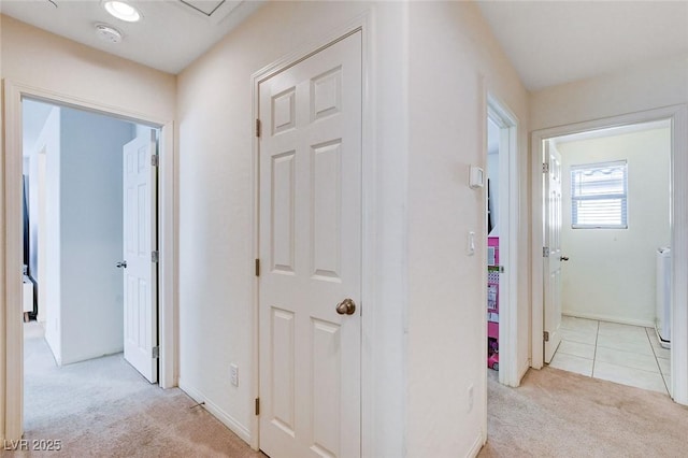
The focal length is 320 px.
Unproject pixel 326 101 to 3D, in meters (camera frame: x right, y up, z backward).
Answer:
(-0.08, 0.56, -1.42)

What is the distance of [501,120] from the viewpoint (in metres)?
2.38

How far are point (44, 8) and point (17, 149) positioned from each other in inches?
30.9

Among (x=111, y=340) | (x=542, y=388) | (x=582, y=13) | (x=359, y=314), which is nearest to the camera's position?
(x=359, y=314)

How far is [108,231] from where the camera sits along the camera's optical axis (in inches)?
124

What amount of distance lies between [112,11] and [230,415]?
2.40 meters

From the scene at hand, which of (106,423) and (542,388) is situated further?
(542,388)

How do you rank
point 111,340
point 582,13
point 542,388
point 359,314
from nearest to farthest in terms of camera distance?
point 359,314, point 582,13, point 542,388, point 111,340

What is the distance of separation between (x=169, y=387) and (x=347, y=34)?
265 cm

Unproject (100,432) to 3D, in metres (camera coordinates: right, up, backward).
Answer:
(-1.44, -1.21, -1.91)

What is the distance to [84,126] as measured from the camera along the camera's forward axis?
3.01 metres

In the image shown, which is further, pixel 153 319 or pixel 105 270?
pixel 105 270

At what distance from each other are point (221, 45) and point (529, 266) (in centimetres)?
285

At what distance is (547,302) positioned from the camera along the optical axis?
284 cm

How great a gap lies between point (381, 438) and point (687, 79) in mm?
3009

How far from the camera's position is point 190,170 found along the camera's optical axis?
232cm

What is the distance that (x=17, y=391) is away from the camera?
71.5 inches

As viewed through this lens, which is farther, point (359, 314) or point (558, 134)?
point (558, 134)

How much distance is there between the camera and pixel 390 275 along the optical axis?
4.01 ft

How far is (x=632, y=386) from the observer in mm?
2475

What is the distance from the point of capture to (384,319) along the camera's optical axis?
1244 millimetres

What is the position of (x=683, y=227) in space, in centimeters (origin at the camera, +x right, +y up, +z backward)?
(231, 1, -219)

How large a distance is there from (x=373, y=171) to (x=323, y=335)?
0.76 m
